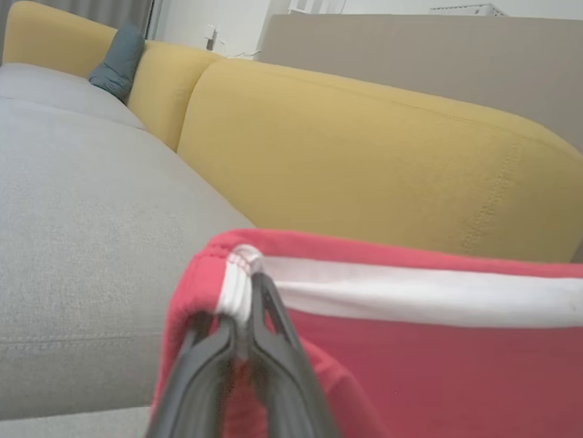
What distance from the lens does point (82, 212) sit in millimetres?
502

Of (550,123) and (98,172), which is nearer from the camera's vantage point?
(98,172)

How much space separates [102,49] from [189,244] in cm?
211.6

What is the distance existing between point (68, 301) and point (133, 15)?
11.031 ft

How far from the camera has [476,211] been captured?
53.2cm

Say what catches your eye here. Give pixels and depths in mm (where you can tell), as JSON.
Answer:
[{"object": "garment", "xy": [446, 379]}, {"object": "dark teal pillow", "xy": [120, 64], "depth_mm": 1968}]

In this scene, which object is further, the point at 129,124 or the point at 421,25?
the point at 129,124

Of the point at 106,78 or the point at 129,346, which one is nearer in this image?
the point at 129,346

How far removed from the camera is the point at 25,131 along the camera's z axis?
2.573 feet

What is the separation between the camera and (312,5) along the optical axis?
5.466ft

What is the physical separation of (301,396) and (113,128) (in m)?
1.201

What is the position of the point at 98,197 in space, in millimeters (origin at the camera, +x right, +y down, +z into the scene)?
(-295, -35, 566)

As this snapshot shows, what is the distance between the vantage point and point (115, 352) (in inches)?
13.79

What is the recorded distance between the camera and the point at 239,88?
108.6 cm

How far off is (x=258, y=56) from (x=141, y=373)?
1.574 m

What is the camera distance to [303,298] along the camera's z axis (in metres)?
0.114

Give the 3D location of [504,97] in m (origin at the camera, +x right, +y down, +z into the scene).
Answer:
(0.424, -0.241, 0.853)

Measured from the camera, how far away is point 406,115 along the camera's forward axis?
655 millimetres
